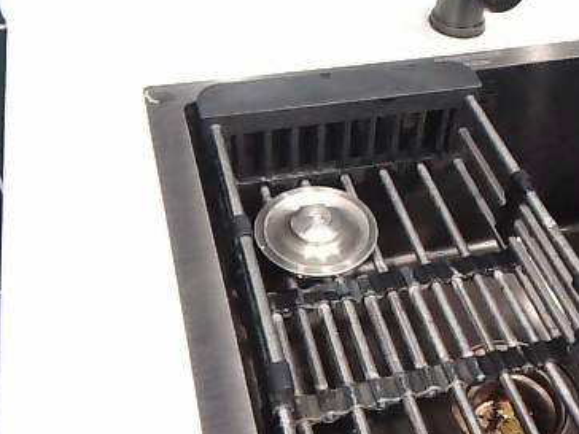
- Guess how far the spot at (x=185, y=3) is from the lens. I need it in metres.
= 0.612
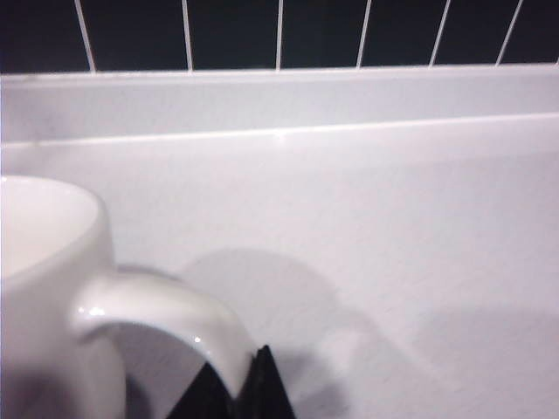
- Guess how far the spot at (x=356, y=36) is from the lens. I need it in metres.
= 0.362
